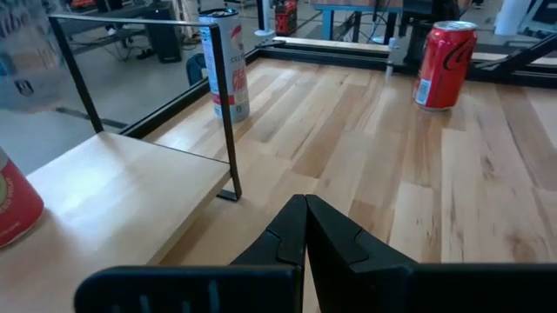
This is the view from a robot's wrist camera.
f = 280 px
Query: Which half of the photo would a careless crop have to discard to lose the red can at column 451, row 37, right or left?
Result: right
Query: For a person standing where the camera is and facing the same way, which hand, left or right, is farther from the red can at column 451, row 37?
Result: left
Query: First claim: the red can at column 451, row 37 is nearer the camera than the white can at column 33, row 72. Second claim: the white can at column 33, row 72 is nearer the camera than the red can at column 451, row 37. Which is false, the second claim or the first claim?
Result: the first claim
